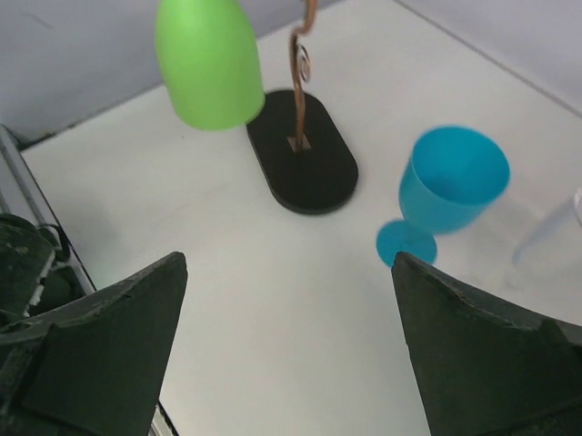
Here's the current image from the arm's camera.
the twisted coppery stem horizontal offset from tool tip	Right 8 millimetres
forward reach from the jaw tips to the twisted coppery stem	312 millimetres
